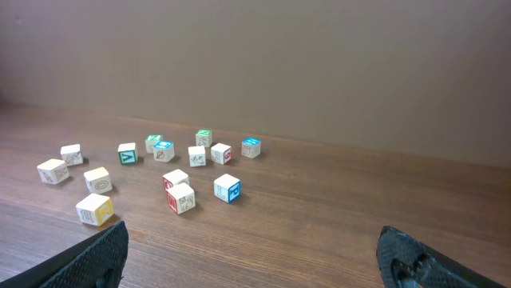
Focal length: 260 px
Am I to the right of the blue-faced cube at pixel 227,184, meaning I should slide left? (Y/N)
Y

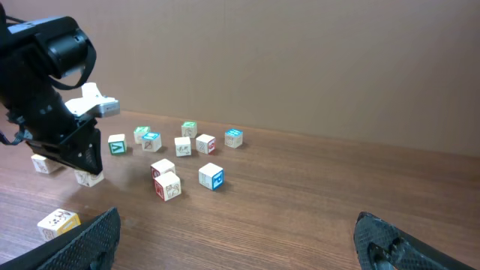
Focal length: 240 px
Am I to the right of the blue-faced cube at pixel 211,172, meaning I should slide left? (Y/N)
Y

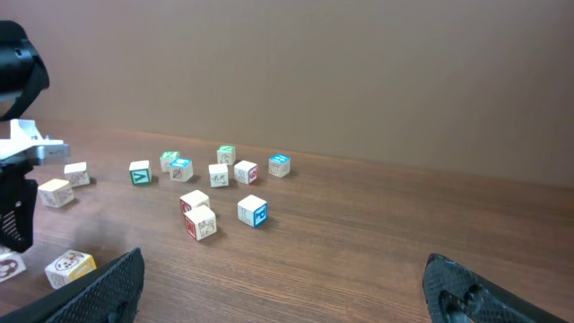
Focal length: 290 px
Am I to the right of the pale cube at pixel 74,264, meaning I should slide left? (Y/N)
Y

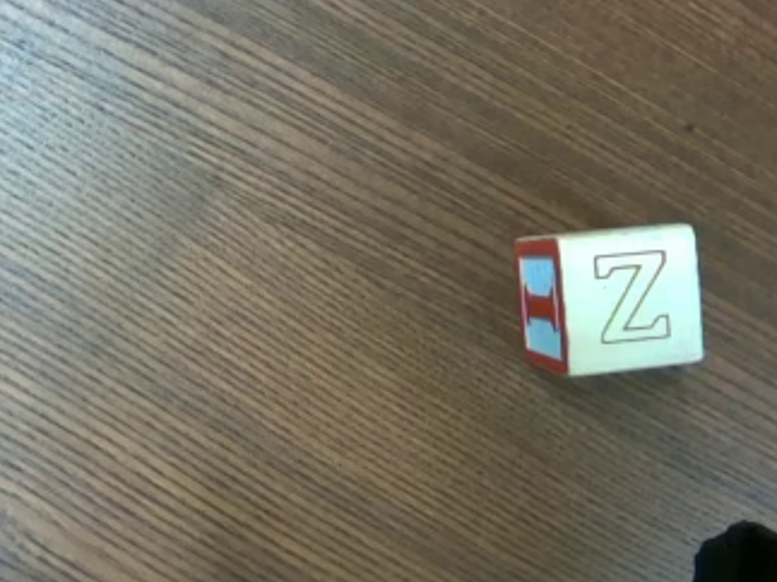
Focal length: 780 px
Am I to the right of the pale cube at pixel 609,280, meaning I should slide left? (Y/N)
N

